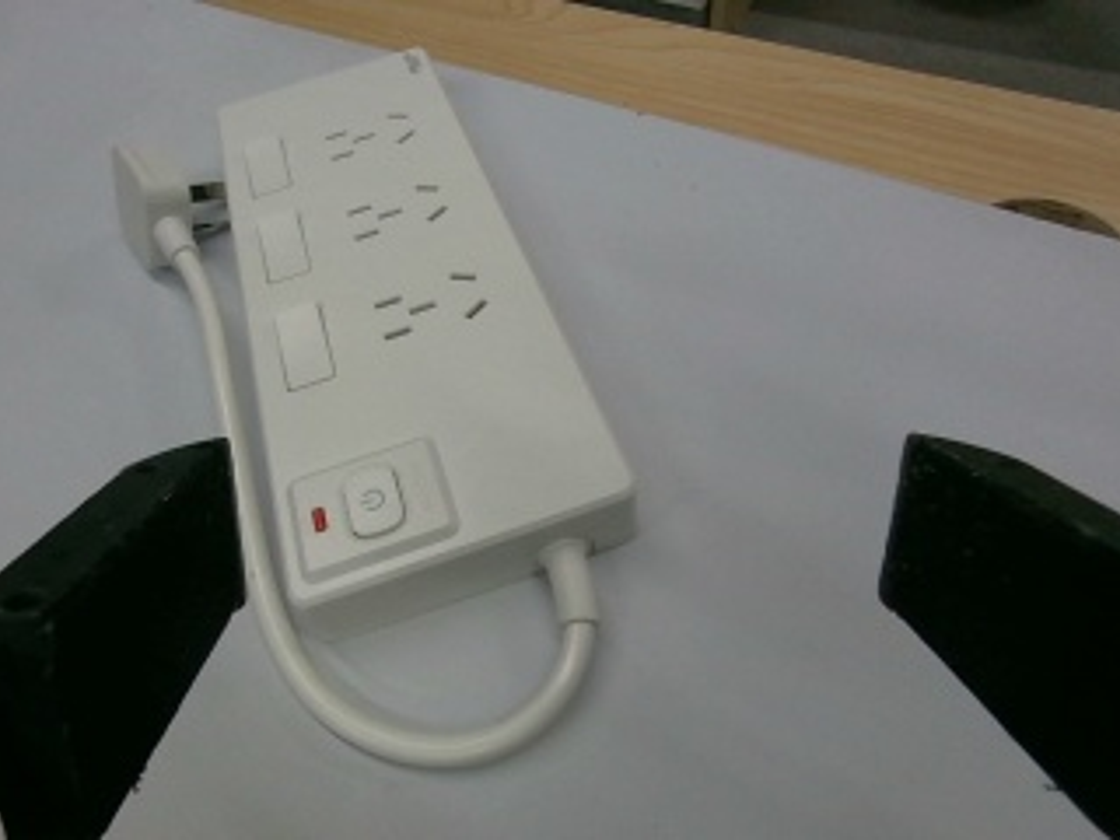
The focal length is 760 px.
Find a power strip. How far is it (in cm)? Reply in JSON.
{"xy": [439, 453], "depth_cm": 19.0}
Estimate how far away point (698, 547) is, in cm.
19.3
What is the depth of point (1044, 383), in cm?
20.7
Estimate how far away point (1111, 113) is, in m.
0.294
